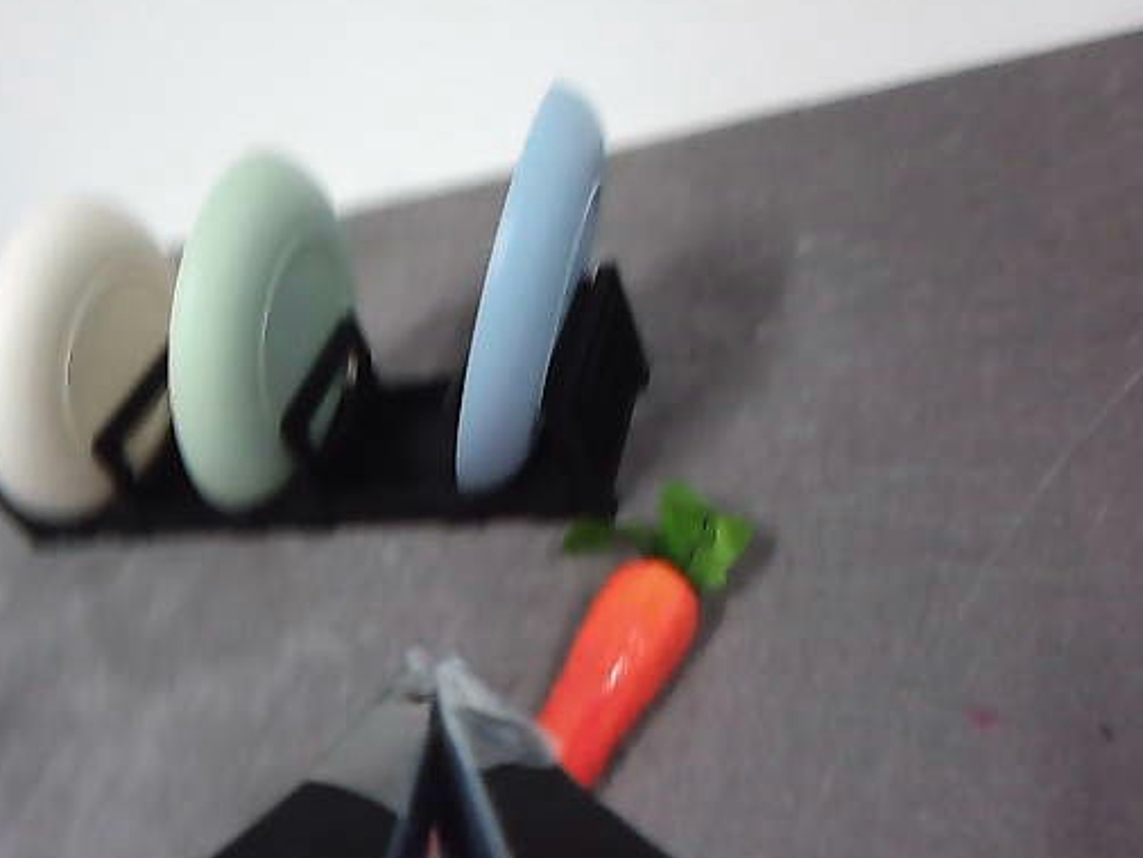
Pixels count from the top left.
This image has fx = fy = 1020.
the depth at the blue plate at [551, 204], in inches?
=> 15.7 in
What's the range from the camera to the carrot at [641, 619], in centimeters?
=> 40.9 cm
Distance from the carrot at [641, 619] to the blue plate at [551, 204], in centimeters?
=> 16.8 cm
